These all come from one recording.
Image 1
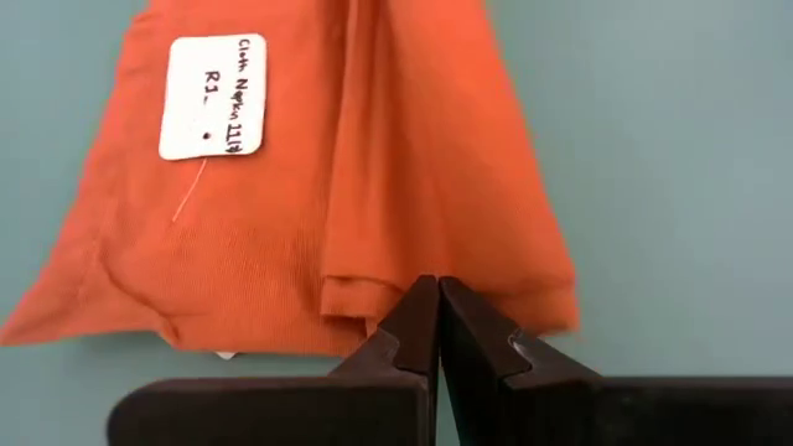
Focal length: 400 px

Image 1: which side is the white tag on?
left
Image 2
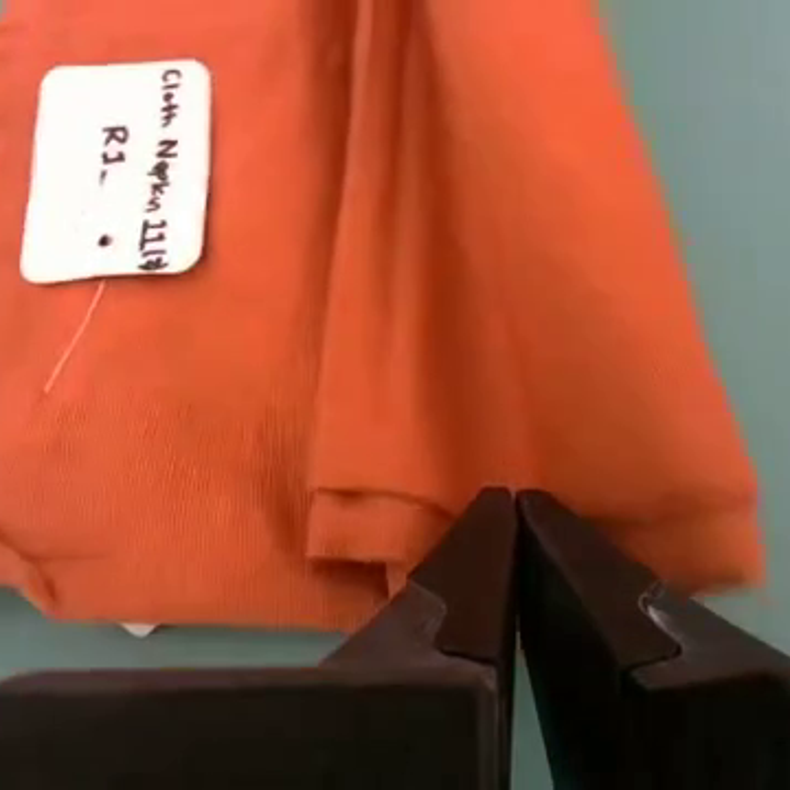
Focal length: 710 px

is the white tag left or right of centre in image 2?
left
